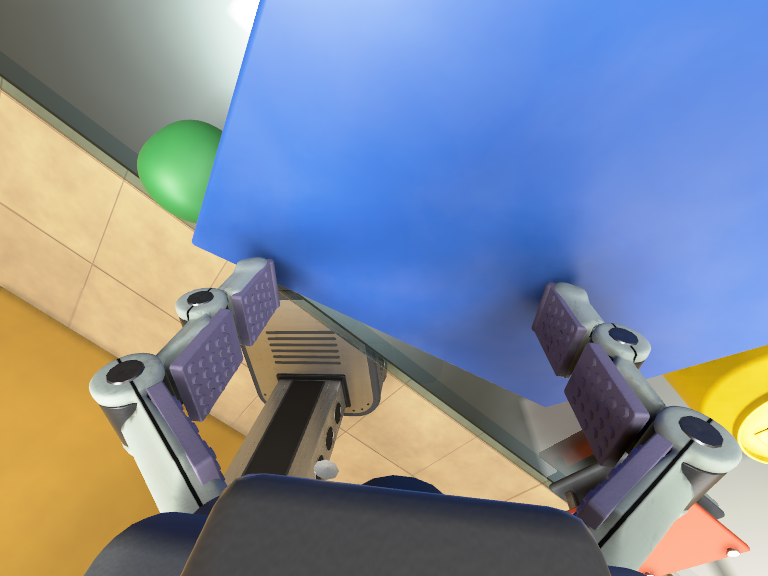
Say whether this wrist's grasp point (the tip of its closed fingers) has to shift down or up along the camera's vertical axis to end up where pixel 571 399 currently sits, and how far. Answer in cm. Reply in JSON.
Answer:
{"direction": "down", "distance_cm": 3.3}

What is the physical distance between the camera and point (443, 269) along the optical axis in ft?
0.435

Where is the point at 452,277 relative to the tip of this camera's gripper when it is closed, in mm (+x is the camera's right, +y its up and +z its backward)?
(18, 6, 4)

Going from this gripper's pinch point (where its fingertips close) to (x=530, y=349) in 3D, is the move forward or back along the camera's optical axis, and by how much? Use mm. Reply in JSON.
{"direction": "forward", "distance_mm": 28}

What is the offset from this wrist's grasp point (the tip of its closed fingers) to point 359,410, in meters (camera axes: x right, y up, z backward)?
(-0.087, -0.390, -0.956)

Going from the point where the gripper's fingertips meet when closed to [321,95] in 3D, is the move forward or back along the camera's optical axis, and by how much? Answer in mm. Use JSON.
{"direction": "back", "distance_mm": 51}

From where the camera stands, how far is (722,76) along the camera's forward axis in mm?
76

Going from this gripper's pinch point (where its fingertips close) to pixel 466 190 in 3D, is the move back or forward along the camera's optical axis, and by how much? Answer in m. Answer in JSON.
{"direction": "back", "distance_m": 0.035}

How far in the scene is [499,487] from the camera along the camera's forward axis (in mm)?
1558

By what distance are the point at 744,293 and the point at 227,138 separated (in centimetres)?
18.3

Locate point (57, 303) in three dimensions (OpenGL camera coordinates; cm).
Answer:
(-133.7, -6.3, -140.2)

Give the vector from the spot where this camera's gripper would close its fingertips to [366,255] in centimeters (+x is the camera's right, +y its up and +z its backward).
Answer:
(-1.6, 1.4, 0.8)

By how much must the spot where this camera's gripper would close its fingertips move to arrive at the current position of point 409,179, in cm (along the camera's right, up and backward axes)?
(-0.1, 3.5, 3.5)

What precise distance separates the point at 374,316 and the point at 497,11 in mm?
119

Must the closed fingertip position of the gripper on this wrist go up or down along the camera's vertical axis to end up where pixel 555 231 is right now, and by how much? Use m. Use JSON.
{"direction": "up", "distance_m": 0.020}

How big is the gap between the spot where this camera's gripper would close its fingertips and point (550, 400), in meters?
0.133

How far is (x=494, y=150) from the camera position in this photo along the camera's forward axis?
94 millimetres

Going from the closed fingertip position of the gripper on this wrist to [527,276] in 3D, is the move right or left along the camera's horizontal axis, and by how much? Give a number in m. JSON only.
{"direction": "right", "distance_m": 0.045}

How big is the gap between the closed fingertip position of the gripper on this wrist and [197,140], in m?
0.155

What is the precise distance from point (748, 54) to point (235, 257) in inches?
6.26
